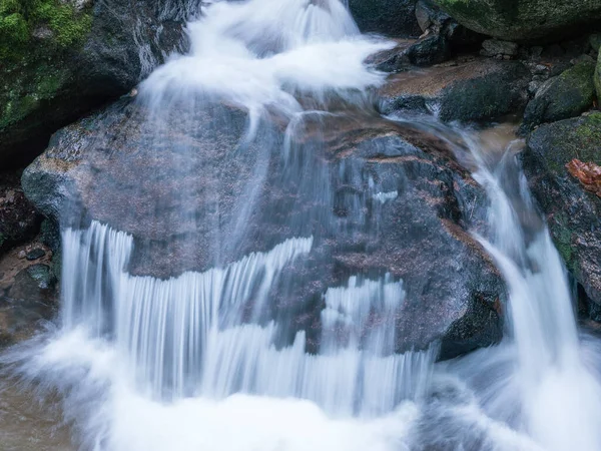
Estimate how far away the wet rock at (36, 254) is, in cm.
569.9
